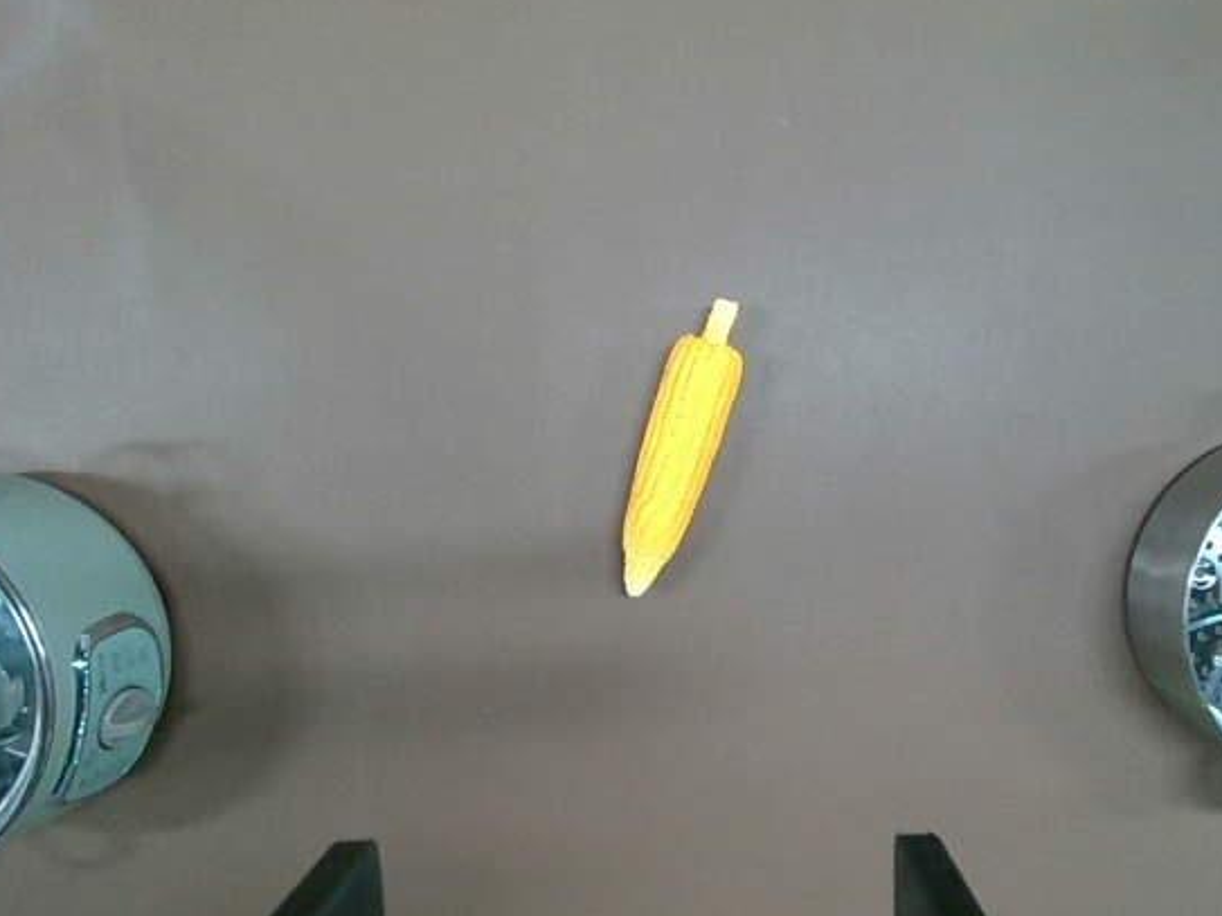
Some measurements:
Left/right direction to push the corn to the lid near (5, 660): left.
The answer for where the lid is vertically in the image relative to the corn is down.
